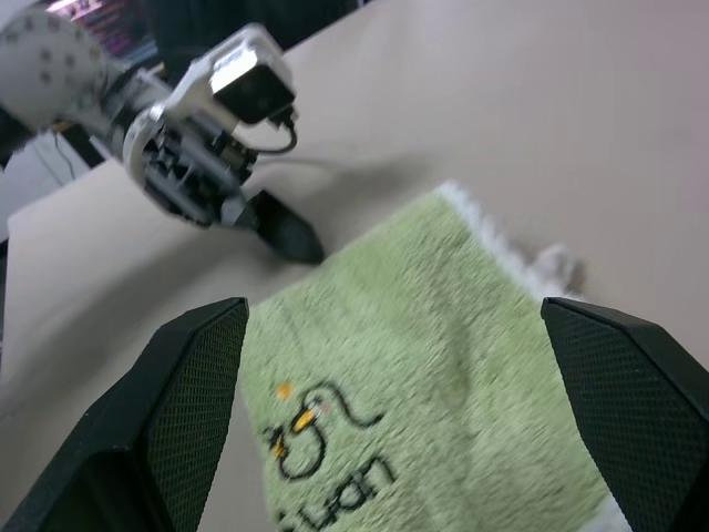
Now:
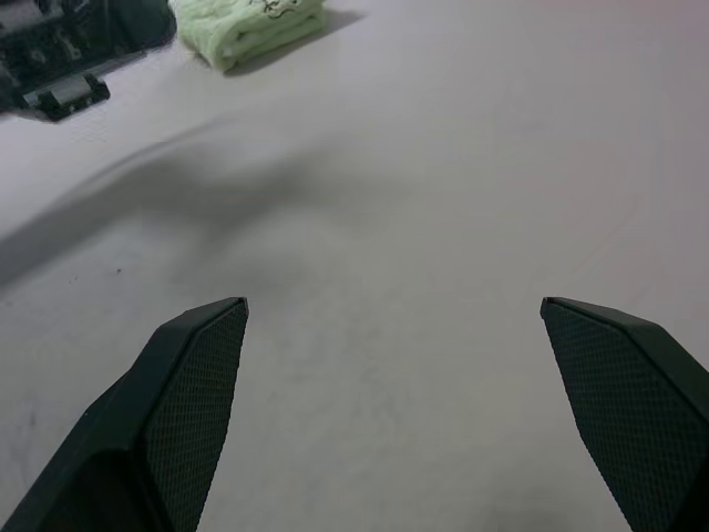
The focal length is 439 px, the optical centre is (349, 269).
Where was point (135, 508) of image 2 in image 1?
on the gripper
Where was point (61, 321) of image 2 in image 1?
hidden
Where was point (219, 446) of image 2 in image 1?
on the gripper
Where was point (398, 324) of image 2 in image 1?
[521, 380]
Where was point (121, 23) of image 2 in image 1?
moved
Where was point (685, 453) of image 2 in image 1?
on the gripper
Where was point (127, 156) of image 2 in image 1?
hidden
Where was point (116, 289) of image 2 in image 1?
hidden
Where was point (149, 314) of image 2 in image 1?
hidden
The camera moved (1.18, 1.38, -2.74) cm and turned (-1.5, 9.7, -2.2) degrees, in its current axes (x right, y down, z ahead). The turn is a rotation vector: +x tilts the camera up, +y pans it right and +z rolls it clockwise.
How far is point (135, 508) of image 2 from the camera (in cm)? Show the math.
In image 1: it moves with the camera, so can't triangulate
Depth ≈ 5.9 cm
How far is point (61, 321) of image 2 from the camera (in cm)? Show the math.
In image 1: hidden, so can't triangulate
Depth ≈ 24.7 cm
